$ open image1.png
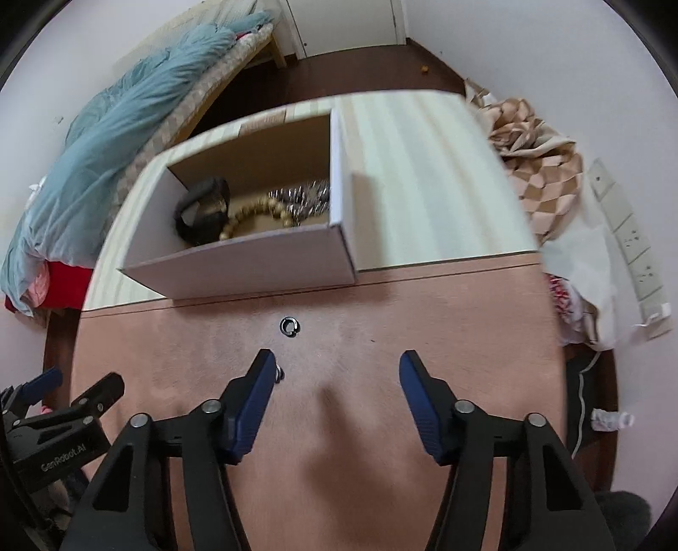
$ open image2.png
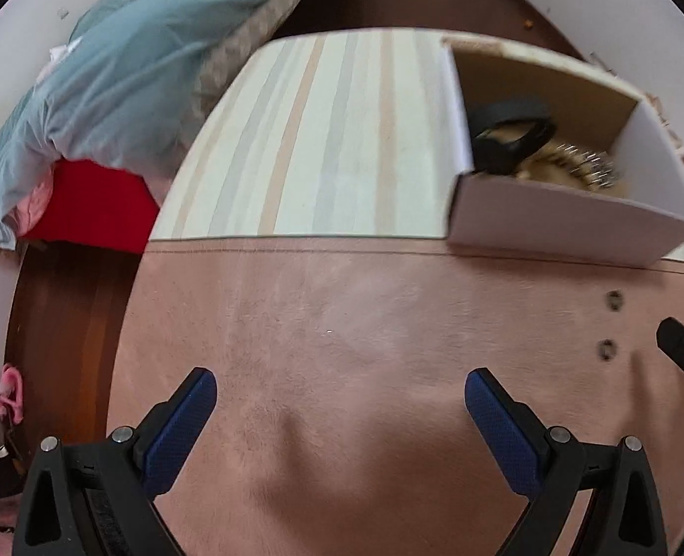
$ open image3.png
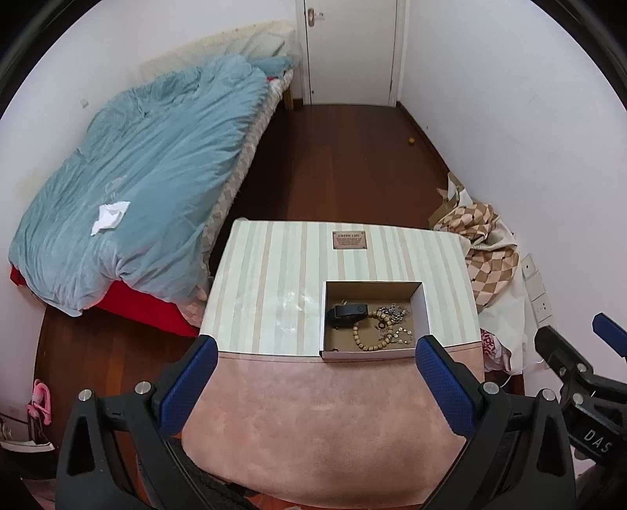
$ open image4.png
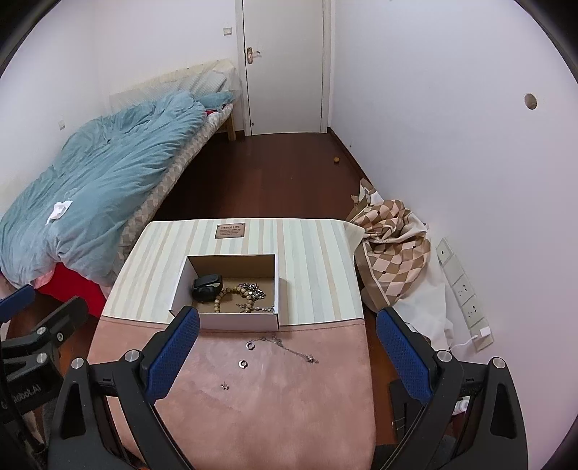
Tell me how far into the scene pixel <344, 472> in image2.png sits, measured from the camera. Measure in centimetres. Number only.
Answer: 14.6
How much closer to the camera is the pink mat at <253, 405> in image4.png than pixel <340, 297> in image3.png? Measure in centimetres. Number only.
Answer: 16.9
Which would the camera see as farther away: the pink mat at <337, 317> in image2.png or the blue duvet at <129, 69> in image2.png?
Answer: blue duvet
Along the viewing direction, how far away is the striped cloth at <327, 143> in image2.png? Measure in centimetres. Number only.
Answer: 22.8
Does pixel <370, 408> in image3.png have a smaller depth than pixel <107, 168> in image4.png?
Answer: yep
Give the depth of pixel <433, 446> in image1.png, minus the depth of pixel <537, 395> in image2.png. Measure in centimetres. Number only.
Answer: -7.3
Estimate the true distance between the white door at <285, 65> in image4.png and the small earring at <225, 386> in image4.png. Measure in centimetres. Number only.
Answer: 249.5
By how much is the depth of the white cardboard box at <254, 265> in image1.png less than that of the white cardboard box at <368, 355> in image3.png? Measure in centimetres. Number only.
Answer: 21.2
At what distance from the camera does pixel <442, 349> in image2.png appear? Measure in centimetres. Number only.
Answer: 16.1
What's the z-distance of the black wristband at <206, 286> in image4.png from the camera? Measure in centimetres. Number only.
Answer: 38.3
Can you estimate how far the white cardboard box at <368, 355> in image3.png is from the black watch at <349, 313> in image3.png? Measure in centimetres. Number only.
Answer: 7.9
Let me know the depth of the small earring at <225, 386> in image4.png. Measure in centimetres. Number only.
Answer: 29.8
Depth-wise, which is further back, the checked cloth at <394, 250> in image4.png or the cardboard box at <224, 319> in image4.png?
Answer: checked cloth
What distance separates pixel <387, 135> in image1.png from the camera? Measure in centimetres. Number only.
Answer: 24.7
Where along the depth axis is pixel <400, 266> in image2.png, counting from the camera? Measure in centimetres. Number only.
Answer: 18.2
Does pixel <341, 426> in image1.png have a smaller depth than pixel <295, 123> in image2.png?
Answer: yep
